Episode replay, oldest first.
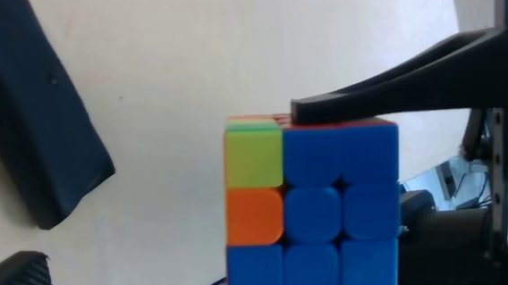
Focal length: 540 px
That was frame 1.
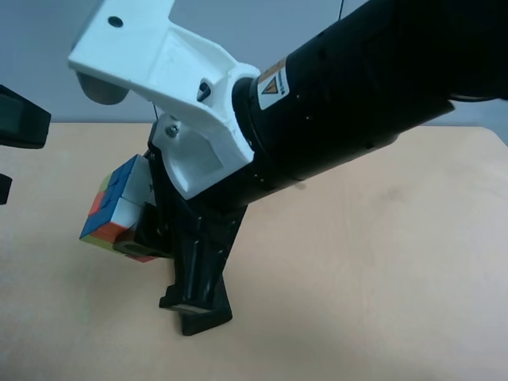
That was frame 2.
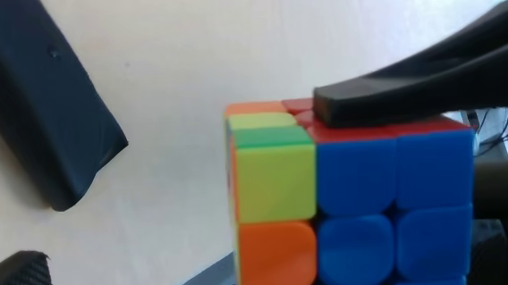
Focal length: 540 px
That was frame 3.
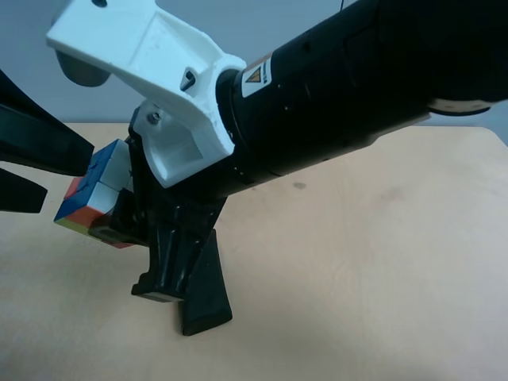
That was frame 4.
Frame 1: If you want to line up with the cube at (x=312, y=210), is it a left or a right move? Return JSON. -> {"value": "right"}
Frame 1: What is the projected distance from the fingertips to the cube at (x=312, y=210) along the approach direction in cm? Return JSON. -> {"value_cm": 3.6}
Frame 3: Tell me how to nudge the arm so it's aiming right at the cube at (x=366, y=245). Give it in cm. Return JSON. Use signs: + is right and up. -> {"right_cm": 2.1, "up_cm": 0.2}
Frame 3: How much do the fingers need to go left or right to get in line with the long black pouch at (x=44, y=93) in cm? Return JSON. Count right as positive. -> {"right_cm": -13.4}
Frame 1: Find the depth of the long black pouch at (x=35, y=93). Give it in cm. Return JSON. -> {"value_cm": 36.2}
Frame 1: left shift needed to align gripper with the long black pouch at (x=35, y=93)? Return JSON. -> {"value": true}
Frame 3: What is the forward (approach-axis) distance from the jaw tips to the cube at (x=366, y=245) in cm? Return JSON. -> {"value_cm": 1.2}
